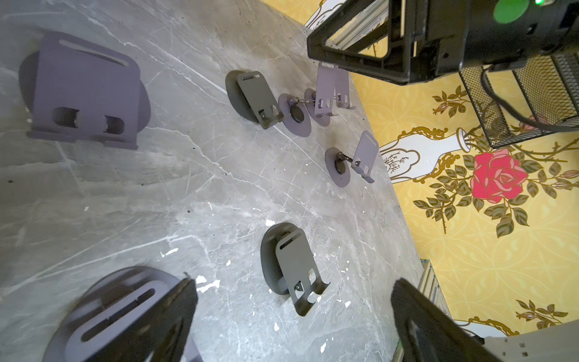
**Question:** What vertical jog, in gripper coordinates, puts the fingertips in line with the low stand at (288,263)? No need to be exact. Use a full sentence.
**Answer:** The up/down move of the end effector in its own frame that lines it up with the low stand at (288,263) is 11 cm down.

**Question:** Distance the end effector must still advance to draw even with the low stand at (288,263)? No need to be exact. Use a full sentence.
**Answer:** The forward distance from the fingertips along the approach axis to the low stand at (288,263) is 11 cm.

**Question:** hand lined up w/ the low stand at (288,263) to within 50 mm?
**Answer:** No.

